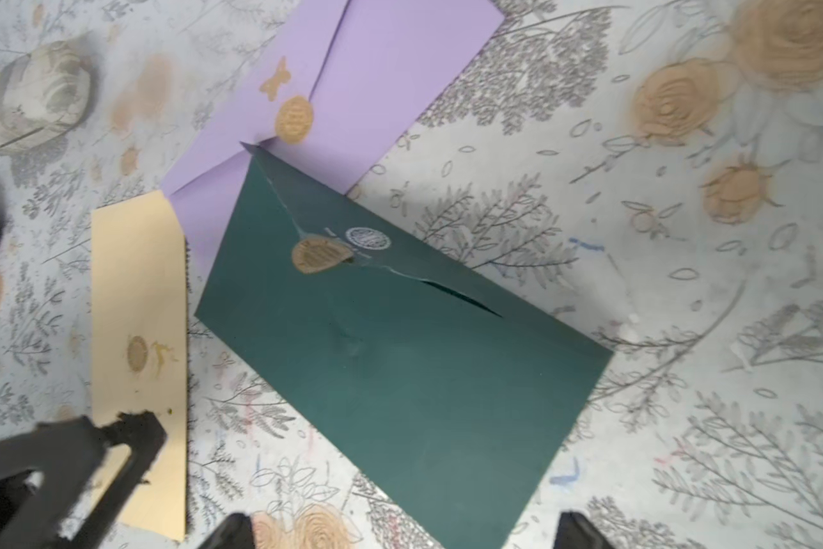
Were the two exactly the same model, which would appear bigger in this gripper's view, the tan envelope at [139, 318] or the green envelope at [394, 373]?
[1] the green envelope
[2] the tan envelope
[1]
If the green envelope at [394, 373] were nudged slightly leftward in the image, would it get farther sideways from the tan envelope at [139, 318]?
[1] no
[2] yes
[1]
If the tan envelope at [139, 318] and the green envelope at [394, 373] were accidentally swapped, on which side of the tan envelope at [139, 318] would the green envelope at [394, 373] then be, left or right?
[1] right
[2] left
[2]
If this scene were split into depth-ordered layers for compositing, would the layer for the tan envelope at [139, 318] sit above the layer for the green envelope at [394, 373]?
[1] no
[2] yes
[1]
